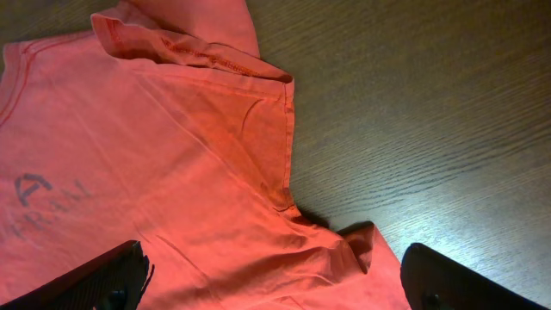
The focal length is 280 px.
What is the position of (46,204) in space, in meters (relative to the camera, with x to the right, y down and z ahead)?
(-0.244, 0.054, 0.297)

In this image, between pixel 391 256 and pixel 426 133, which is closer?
pixel 426 133

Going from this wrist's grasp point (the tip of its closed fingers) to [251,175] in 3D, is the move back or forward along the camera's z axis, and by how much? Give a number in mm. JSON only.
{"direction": "forward", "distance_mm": 188}

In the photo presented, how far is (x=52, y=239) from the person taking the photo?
0.31 m

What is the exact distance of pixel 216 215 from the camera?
0.963 ft

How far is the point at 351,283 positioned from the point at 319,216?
0.09m

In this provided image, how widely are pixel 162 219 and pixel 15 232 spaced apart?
168mm

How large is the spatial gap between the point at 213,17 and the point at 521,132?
31.3cm

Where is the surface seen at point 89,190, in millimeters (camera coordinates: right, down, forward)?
(-194, 39, 292)

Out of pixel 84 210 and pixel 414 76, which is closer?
pixel 414 76

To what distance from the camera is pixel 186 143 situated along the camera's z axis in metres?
0.28

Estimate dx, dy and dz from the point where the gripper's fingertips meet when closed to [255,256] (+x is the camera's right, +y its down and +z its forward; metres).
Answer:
(-0.019, 0.076, 0.206)

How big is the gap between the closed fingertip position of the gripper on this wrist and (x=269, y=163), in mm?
189

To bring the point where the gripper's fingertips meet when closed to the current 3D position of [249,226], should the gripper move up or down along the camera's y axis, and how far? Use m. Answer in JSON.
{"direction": "down", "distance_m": 0.042}

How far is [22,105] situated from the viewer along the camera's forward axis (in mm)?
277

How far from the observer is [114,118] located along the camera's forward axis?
27.5 centimetres

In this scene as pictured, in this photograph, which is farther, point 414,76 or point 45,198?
point 45,198

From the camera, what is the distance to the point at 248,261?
0.30m

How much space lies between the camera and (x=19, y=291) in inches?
12.65

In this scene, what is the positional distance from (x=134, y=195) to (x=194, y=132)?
0.10 metres

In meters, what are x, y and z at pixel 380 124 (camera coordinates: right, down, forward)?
(0.104, -0.029, 0.270)

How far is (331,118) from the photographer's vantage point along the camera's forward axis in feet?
0.89

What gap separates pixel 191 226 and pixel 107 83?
0.17 metres

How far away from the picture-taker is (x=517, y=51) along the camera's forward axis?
25.3 centimetres

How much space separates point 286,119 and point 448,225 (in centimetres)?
20.3
